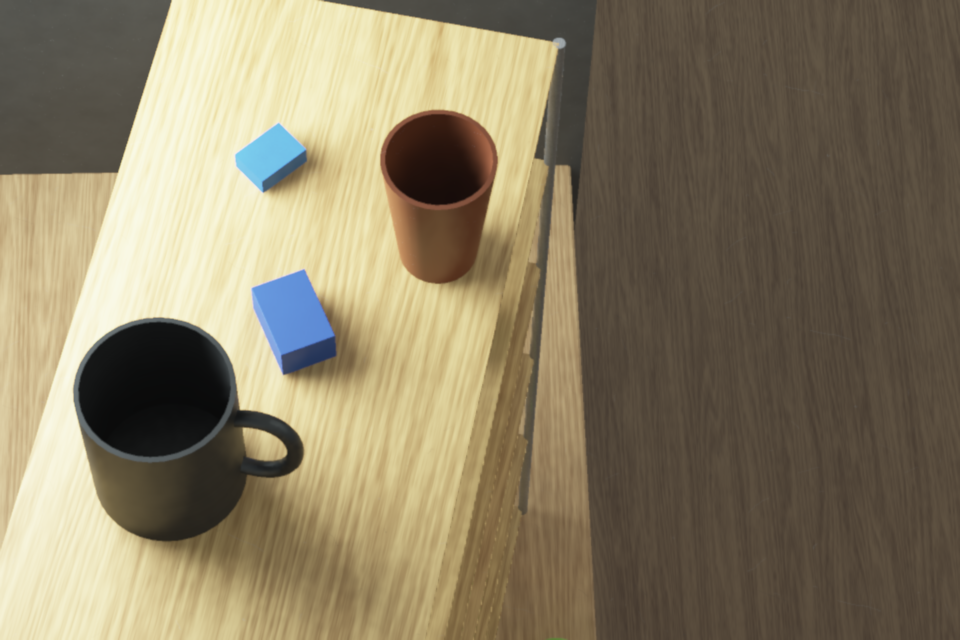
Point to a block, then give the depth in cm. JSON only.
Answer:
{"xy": [293, 322], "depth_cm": 156.8}

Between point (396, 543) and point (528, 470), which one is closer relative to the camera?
point (396, 543)

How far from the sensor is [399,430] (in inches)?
61.59

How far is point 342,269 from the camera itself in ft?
5.30

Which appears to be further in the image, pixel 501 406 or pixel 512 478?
pixel 512 478

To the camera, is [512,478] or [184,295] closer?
[184,295]

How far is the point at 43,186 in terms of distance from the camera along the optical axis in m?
2.47

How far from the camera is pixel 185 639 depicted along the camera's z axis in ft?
4.92

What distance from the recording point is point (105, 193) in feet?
8.10

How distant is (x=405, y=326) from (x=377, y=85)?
0.567 feet

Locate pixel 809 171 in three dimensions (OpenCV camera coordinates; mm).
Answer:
(443, -200, 3605)

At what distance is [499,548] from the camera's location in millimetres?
2144

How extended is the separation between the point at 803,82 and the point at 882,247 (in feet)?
0.90

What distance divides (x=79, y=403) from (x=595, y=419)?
6.554 ft

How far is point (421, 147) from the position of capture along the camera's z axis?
1570mm

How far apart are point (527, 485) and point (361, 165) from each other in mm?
671

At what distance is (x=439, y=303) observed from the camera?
160.5 cm

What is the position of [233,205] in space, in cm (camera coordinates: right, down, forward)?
(-15.0, -7.0, 163.5)
